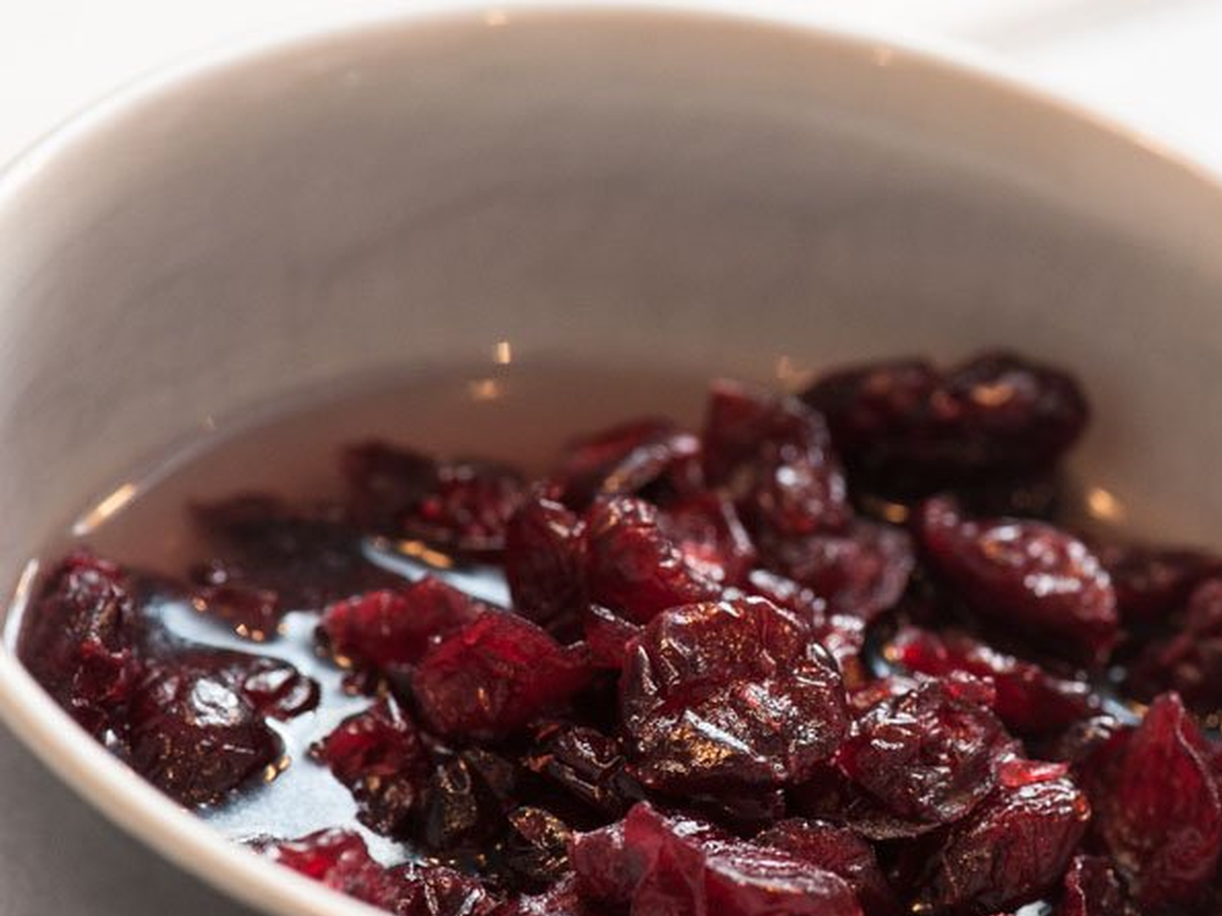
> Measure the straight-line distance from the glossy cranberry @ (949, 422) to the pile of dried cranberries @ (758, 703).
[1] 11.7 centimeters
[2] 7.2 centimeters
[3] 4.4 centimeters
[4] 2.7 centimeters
3
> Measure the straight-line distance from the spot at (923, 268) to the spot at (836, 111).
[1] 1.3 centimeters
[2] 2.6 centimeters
1
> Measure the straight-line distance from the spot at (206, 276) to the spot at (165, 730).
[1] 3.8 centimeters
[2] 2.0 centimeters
1
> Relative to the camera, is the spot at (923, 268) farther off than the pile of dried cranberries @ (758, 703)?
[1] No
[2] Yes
2
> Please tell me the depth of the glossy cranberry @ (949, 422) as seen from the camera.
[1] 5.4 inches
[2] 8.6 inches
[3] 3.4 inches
2
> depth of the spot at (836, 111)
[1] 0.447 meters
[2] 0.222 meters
2
